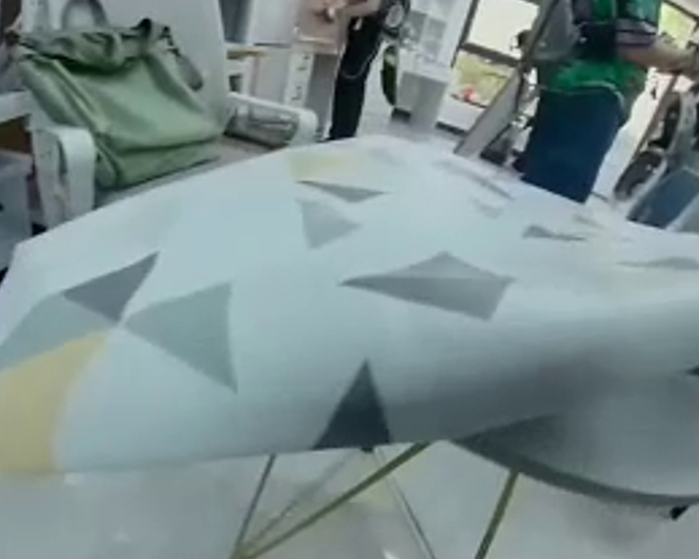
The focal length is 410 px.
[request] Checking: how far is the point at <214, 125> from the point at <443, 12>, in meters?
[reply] approximately 4.57 metres
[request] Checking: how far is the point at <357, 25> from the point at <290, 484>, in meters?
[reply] approximately 2.79 metres
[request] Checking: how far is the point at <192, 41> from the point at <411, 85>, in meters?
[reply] approximately 4.41 metres
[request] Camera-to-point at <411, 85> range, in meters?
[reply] approximately 4.90 metres
